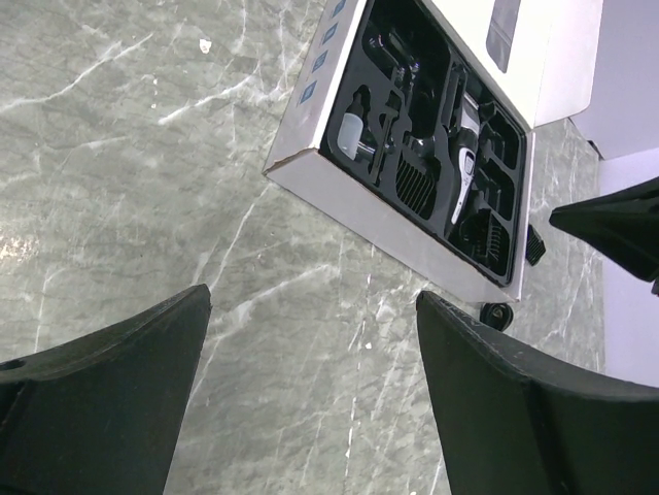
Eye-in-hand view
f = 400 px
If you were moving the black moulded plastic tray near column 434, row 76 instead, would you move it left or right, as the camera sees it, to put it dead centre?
Left
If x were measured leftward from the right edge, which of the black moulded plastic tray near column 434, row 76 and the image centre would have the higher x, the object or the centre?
The centre
